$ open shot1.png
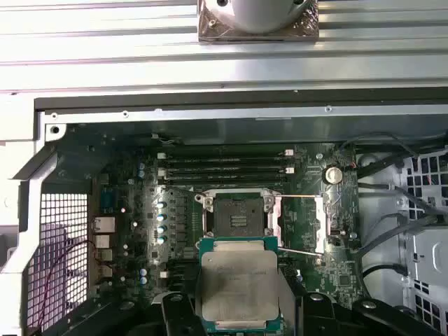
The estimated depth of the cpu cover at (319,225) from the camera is 0.33 meters.
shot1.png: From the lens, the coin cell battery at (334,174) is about 0.33 meters away.
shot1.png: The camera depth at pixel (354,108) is 0.19 meters.
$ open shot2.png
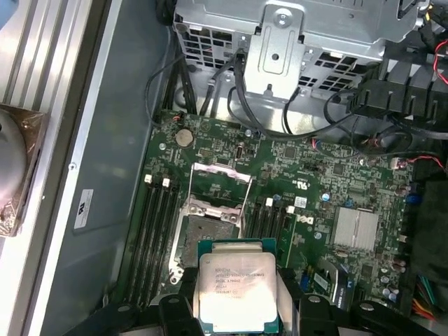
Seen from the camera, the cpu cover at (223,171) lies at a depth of 0.32 meters.
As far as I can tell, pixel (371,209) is 0.31 meters from the camera.
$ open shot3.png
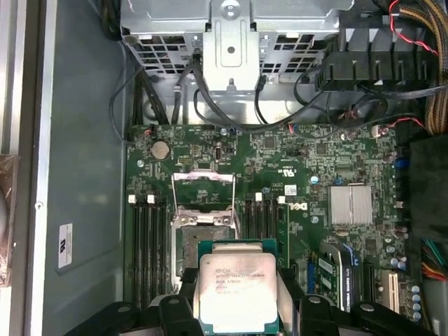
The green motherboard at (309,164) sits 0.31 meters from the camera.
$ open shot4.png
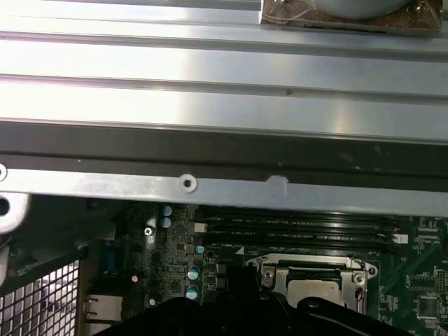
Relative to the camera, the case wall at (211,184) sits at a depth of 0.07 meters.
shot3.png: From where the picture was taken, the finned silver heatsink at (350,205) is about 0.30 meters away.
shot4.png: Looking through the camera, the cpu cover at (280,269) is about 0.21 meters away.
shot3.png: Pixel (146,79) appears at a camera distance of 0.32 meters.
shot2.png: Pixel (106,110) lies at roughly 0.20 meters from the camera.
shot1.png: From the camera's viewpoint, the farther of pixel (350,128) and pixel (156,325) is pixel (350,128).
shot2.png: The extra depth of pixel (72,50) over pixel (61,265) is 0.16 meters.
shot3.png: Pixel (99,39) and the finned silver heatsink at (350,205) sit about 0.30 meters from each other.
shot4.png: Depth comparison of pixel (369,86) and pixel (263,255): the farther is pixel (369,86).
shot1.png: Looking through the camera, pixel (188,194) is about 0.33 meters away.
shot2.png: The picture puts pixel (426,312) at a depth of 0.27 meters.
